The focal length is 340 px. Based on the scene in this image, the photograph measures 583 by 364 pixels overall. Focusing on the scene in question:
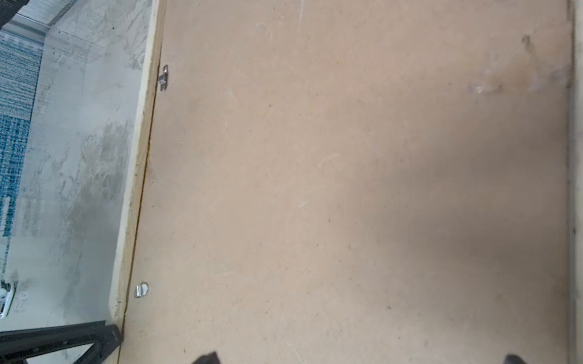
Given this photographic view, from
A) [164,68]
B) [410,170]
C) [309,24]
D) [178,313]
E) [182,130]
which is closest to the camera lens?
[410,170]

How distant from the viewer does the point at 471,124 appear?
0.432ft

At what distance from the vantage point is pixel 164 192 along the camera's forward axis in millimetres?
313

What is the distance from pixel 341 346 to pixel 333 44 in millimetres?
153

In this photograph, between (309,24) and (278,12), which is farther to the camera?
(278,12)

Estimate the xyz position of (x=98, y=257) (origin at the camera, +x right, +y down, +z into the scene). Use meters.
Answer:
(-0.191, 0.073, 0.395)

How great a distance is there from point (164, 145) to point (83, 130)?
222mm

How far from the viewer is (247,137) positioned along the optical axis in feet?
0.788

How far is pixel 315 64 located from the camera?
0.204 m

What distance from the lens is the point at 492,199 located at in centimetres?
12.2

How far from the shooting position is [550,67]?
11.3 centimetres

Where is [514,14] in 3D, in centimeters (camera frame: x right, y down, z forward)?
(9.1, -6.5, 12.5)

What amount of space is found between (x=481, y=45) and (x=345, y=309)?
129 millimetres

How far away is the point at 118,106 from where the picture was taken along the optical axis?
41.8cm

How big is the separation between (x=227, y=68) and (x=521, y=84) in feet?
0.684

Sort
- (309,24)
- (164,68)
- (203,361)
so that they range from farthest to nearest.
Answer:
(164,68) > (309,24) > (203,361)

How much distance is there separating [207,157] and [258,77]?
0.229ft

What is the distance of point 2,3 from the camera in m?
0.423

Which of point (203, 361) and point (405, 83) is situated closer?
point (203, 361)

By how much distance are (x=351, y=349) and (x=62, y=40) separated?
67.9 centimetres

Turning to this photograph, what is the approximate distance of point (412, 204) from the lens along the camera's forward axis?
14.7 cm

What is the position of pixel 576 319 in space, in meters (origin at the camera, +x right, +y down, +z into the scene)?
(0.095, 0.043, 0.097)

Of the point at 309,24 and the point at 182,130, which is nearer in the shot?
the point at 309,24
